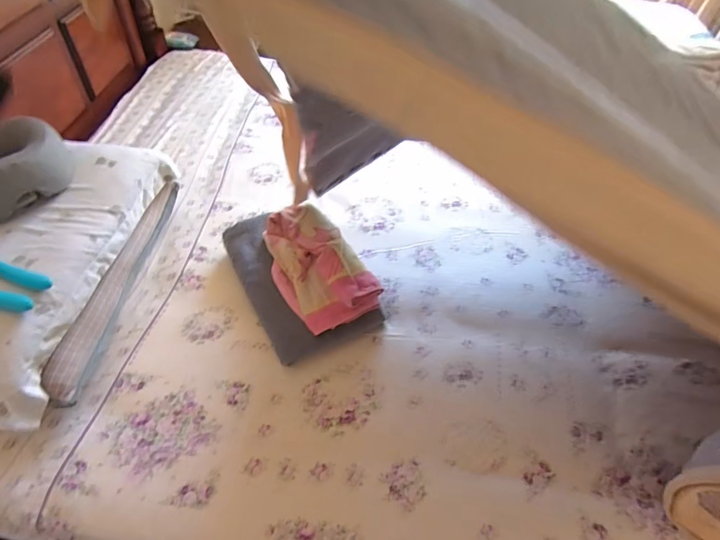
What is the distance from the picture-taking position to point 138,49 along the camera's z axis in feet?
5.092

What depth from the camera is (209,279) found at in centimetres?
107.0

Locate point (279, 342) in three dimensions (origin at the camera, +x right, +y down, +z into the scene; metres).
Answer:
(-0.186, 0.164, 0.948)

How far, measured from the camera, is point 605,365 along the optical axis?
3.319 ft

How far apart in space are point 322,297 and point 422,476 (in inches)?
15.97

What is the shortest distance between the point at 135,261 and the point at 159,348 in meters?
0.244

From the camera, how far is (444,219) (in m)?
1.278

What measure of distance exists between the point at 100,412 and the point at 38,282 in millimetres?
290

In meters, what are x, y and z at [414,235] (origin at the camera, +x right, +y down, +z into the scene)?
(0.149, -0.099, 1.232)

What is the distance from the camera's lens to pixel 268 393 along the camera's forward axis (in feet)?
2.928

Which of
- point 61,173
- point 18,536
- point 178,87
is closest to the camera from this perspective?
point 18,536

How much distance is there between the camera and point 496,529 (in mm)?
765

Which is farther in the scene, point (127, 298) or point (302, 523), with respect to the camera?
point (127, 298)

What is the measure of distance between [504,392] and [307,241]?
548mm

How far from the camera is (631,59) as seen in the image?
1.300 feet

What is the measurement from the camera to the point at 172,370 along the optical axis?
0.900 m

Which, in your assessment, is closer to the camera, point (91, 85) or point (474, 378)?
point (474, 378)

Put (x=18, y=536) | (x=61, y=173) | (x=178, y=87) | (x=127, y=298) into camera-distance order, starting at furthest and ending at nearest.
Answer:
(x=178, y=87) > (x=127, y=298) > (x=61, y=173) > (x=18, y=536)

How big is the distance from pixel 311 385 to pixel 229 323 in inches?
9.87

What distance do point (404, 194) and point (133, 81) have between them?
1147 mm

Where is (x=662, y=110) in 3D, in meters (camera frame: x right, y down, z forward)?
(0.277, -0.148, 0.421)

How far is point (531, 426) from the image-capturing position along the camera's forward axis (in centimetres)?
89.3

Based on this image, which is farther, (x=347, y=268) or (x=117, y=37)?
(x=117, y=37)
